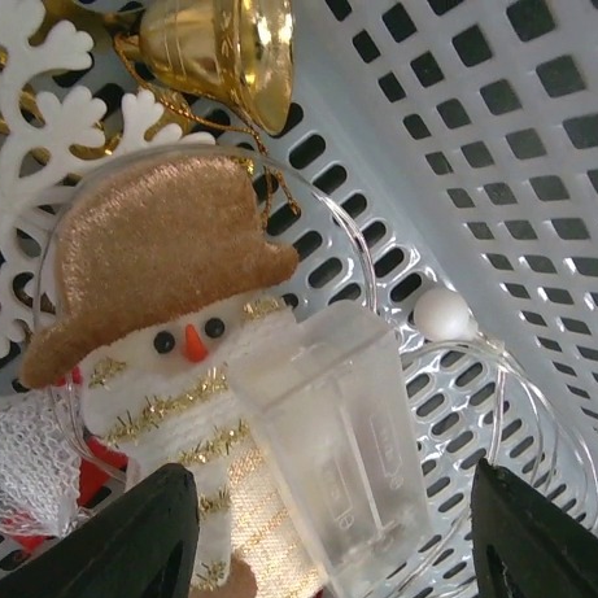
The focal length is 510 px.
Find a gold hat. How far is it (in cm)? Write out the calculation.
Position in the image: (158, 243)
Edge pixels: (100, 183), (161, 322)
Apparent span = √((161 − 100)² + (322 − 183)²) = 152 px
Real span ≈ 3.0 cm
Distance = focal length × real span ÷ apparent span = 510 × 3.0 ÷ 152 = 10.1 cm
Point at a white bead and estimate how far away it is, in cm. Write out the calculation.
Position in the image: (444, 317)
Edge pixels: (414, 315), (469, 312)
Apparent span = √((469 − 414)² + (315 − 312)²) = 55 px
Real span ≈ 1.5 cm
Distance = focal length × real span ÷ apparent span = 510 × 1.5 ÷ 55 = 13.9 cm
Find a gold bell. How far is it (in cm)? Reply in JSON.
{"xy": [225, 51], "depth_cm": 9.8}
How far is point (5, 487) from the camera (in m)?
0.131
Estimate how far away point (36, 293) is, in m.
0.117
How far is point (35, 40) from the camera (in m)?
0.088
